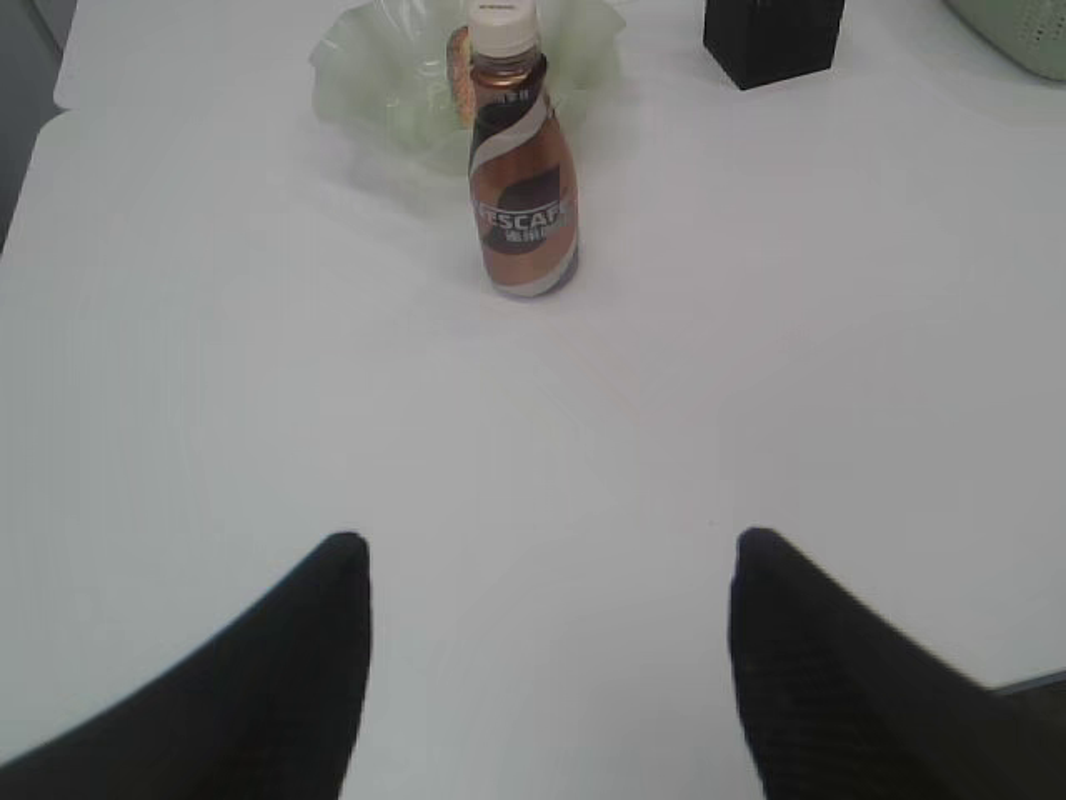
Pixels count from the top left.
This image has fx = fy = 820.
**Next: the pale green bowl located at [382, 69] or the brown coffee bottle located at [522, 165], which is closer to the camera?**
the brown coffee bottle

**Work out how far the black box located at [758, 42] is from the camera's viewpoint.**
57.2 cm

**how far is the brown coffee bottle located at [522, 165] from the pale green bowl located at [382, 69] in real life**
25.7 cm

